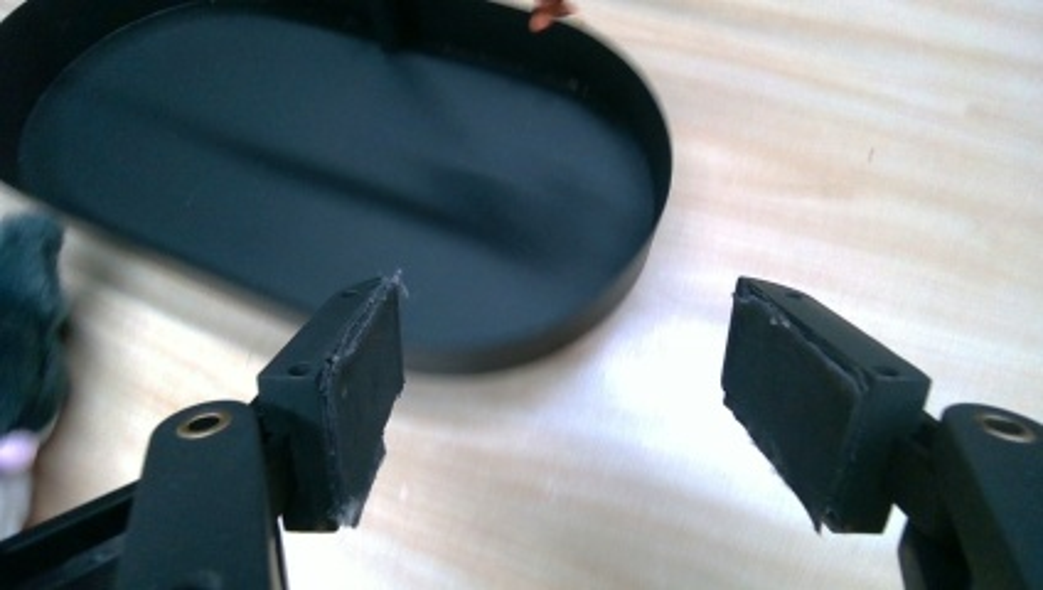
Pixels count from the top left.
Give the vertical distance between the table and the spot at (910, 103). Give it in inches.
About 0.0 inches
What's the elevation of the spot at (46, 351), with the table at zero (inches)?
About 0.8 inches
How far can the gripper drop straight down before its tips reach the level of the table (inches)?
About 2.7 inches
